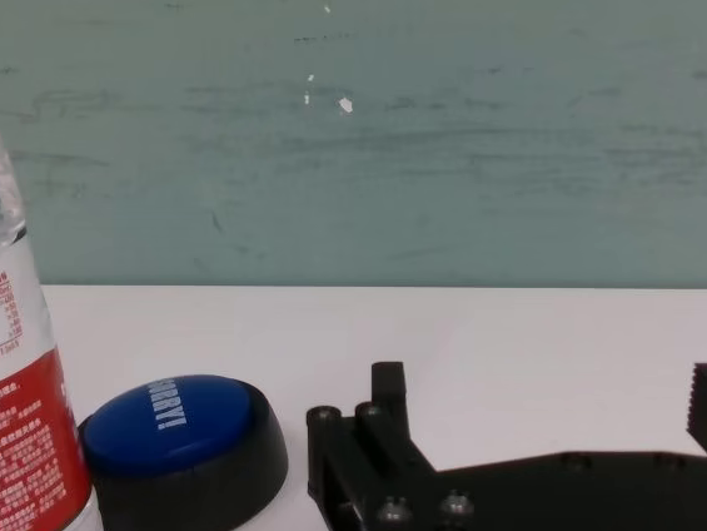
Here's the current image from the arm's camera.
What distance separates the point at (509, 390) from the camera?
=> 365 mm
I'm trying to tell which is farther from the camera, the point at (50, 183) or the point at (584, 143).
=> The point at (50, 183)
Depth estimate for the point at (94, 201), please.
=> 561 mm
